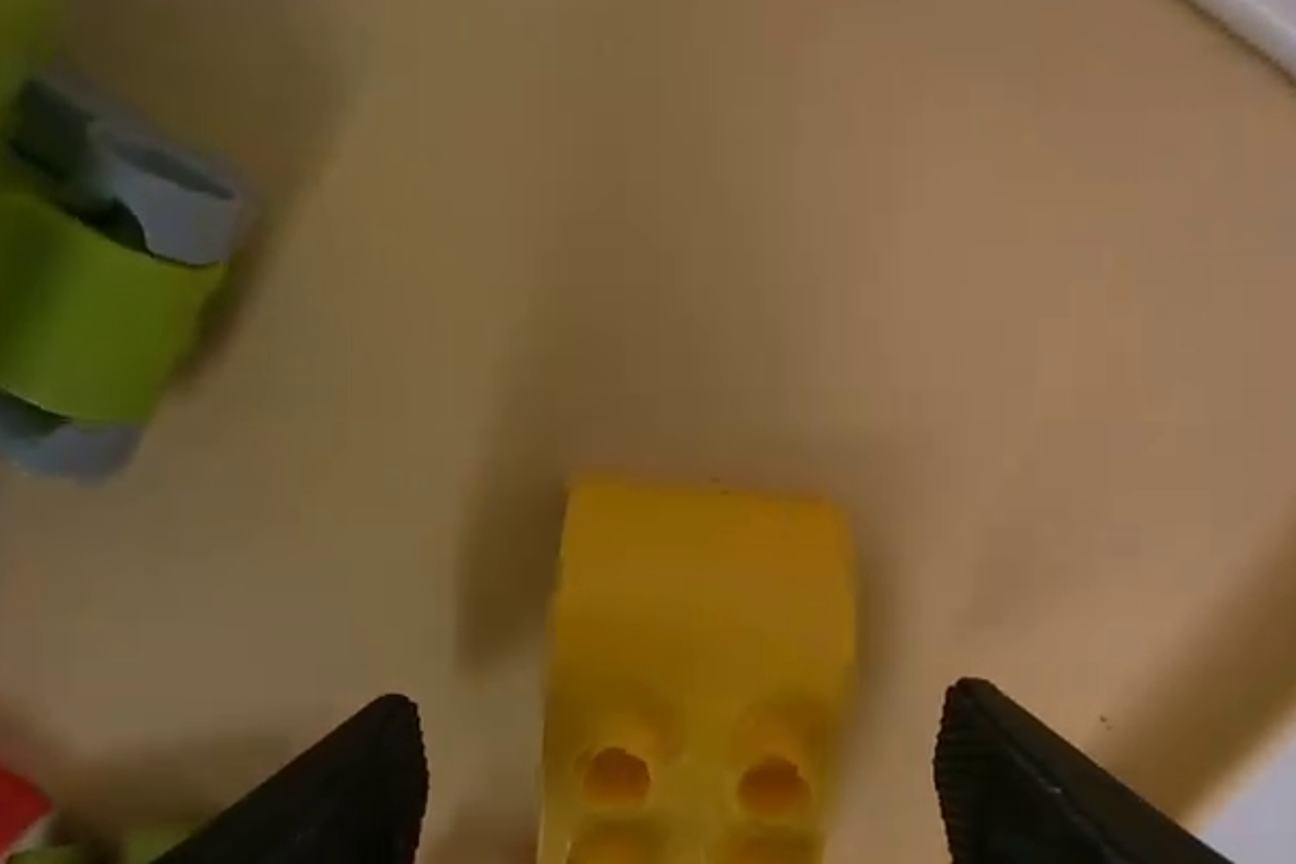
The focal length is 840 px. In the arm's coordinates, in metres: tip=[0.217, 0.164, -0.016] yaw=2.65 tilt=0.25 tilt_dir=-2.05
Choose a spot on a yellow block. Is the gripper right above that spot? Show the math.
Yellow block: pixel (708, 605)
Spot straight below the gripper: (682, 733)
Error right in the image ≈ 0.003 m
Error up in the image ≈ 0.018 m
Image right, in the arm's axes = (cos(yaw), sin(yaw)) = (cos(2.65), sin(2.65)) = (-0.882, 0.472)
Image up, in the arm's axes = (-sin(yaw), cos(yaw)) = (-0.472, -0.882)
Move = error right × image right + error up × image up = 0.003 × (-0.882, 0.472) + 0.018 × (-0.472, -0.882) = (-0.011, -0.014) m
Target = tip + move = (0.217, 0.164) + (-0.011, -0.014) = (0.206, 0.150) m
Length of the move = √((-0.011)² + (-0.014)²) = 0.018 m
Lined up (within 0.02 m)? 0.018 < 0.02, so yes
